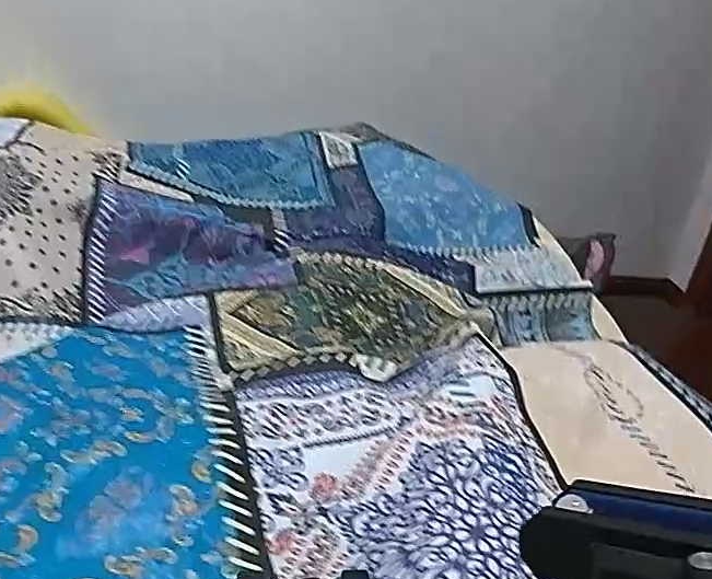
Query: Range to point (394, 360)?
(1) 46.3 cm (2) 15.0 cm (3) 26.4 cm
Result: (1)
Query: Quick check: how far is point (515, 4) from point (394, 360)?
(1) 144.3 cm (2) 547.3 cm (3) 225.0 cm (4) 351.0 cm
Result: (1)
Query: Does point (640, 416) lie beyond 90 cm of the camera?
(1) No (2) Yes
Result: (1)
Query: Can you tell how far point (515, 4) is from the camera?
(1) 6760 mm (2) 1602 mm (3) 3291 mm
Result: (2)
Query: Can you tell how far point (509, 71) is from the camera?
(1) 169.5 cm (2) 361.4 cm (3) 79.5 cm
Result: (1)
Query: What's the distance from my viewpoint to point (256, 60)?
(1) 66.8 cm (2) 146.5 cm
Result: (2)
